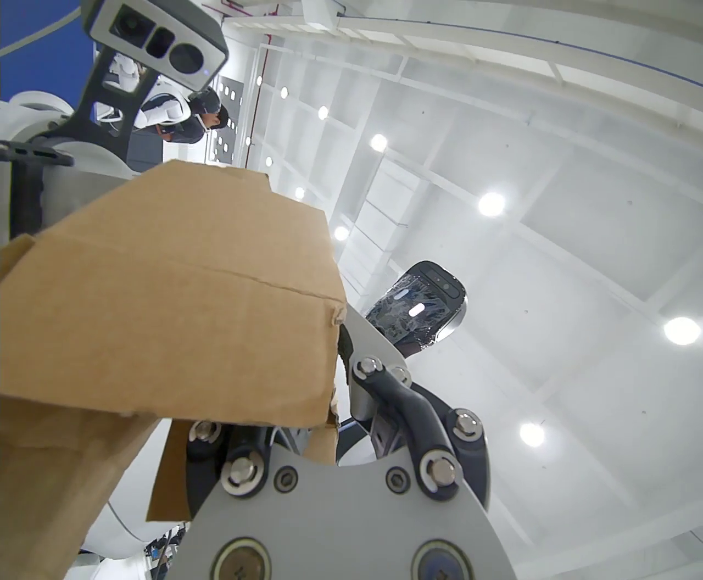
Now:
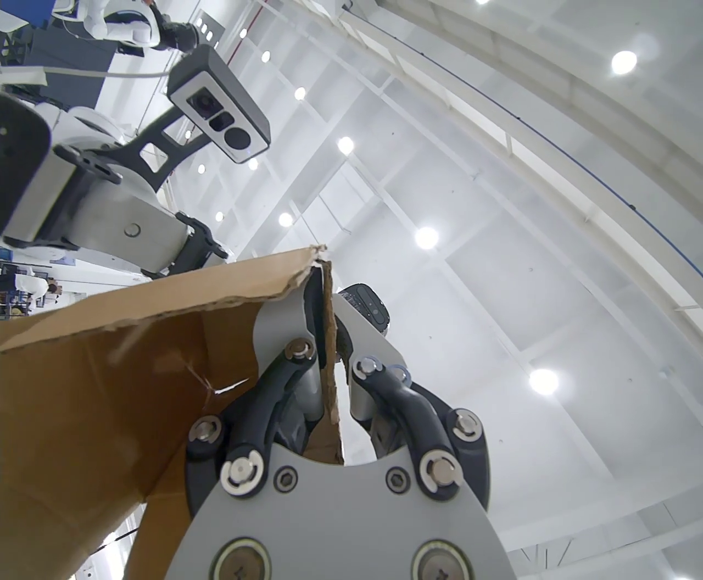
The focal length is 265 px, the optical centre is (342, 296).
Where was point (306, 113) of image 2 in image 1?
[333, 129]
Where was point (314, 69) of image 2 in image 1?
[329, 84]
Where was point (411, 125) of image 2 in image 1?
[439, 96]
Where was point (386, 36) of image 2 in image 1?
[387, 22]
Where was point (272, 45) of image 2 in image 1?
[287, 80]
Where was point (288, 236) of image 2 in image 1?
[347, 249]
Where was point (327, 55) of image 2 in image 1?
[337, 66]
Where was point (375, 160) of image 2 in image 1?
[412, 145]
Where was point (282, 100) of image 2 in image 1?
[309, 126]
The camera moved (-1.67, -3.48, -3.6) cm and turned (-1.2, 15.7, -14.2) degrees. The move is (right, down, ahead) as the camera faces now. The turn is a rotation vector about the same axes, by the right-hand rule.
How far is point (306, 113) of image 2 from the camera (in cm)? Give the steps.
Match in image 1: (333, 129)
Lens distortion: small
With the camera's turn undone = (333, 129) rotated by (1.2, -15.7, 14.2) degrees = (303, 111)
Parallax in x = 303 - 306 = -3 px, too small to triangulate
Depth ≈ 635.0 cm
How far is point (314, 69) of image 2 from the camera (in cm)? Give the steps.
Match in image 1: (329, 84)
Lens distortion: too large to triangulate
Depth ≈ 623.0 cm
